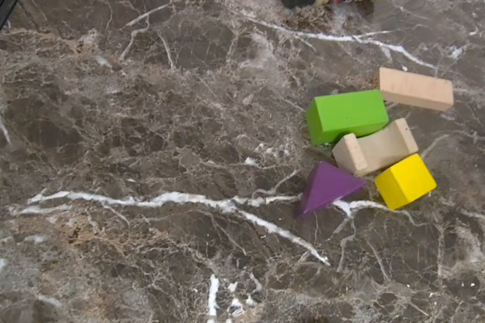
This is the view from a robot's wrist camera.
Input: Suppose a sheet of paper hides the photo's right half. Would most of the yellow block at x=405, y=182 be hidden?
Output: yes
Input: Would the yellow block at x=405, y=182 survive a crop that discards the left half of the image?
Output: yes
